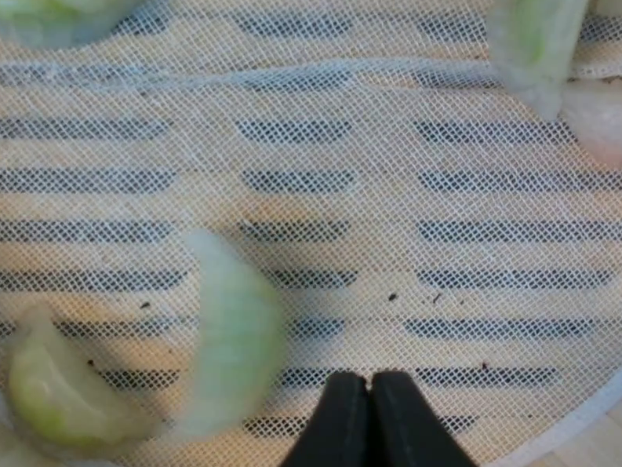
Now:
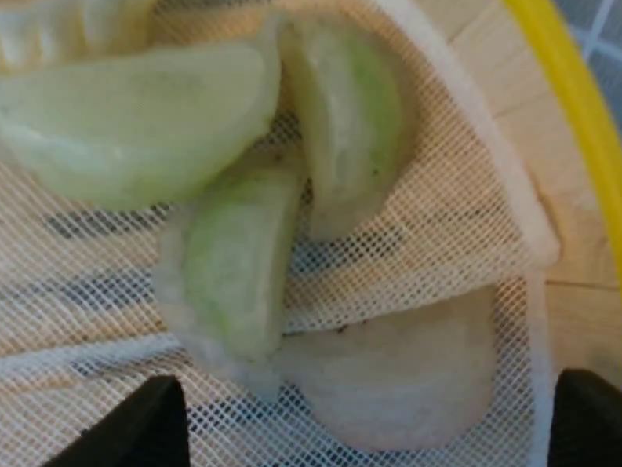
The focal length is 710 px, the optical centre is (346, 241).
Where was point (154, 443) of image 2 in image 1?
on the gripper
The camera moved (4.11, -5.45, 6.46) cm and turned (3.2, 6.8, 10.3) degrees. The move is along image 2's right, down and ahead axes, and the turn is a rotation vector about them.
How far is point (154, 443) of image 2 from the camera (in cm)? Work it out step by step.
Same point in image 1: it moves with the camera, so can't triangulate
Depth ~ 10.0 cm
